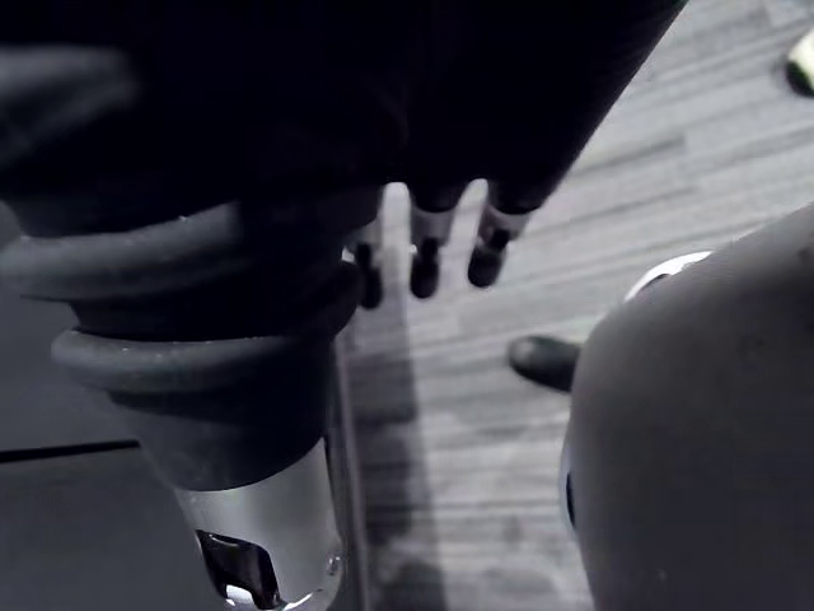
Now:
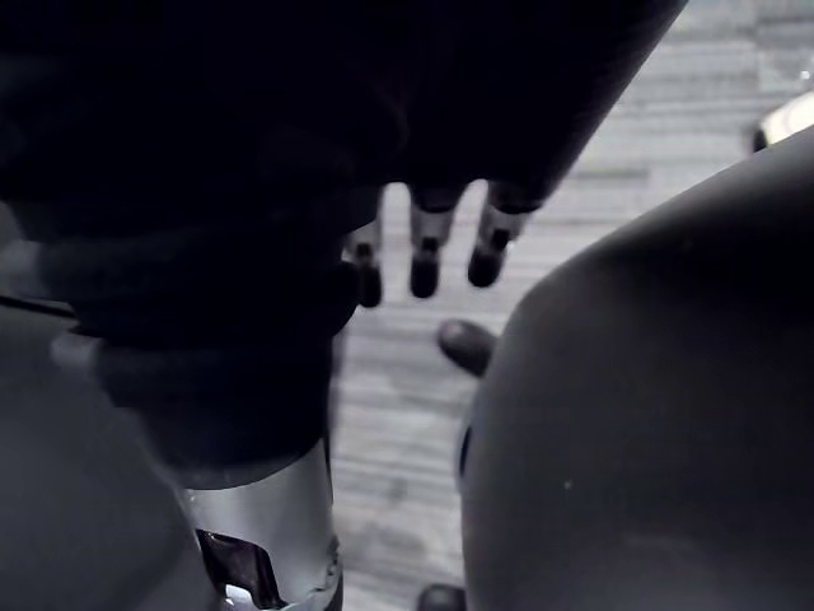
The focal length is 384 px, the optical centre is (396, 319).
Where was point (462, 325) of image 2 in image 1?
[533, 341]
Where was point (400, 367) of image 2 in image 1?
[477, 399]
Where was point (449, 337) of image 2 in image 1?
[521, 357]
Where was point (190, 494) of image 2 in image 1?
on the gripper
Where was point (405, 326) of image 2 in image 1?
[471, 357]
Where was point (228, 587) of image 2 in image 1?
on the gripper
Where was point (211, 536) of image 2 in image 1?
on the gripper
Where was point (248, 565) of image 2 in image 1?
on the gripper
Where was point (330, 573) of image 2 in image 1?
on the gripper
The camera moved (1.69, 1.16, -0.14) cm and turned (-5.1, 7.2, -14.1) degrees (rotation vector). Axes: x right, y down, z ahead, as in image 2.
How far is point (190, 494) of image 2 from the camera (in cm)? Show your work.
Same point in image 1: it moves with the camera, so can't triangulate
Estimated depth ≈ 6.8 cm
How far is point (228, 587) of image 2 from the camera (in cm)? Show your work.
Same point in image 1: it moves with the camera, so can't triangulate
Estimated depth ≈ 7.8 cm
